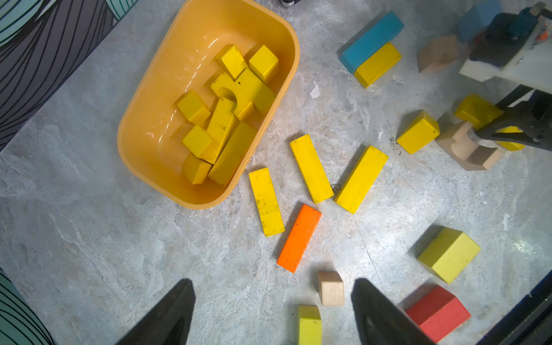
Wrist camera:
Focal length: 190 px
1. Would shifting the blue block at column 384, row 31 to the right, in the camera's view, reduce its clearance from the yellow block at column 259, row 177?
No.
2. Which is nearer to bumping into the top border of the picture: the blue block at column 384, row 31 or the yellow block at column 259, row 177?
The blue block.
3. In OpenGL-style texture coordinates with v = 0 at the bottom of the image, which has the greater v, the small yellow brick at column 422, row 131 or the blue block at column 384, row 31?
The blue block.
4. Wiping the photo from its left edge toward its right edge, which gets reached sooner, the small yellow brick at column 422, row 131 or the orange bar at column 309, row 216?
The orange bar.
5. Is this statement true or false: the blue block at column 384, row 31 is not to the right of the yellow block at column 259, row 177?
False.
